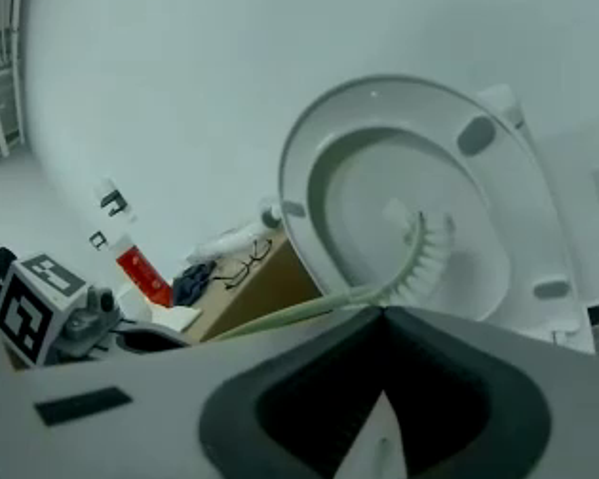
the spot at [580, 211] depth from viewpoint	0.367 m
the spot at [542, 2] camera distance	0.209 m
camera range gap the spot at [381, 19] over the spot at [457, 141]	0.139 m
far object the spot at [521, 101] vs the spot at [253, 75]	The spot at [253, 75]
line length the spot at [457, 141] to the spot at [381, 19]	0.301 m
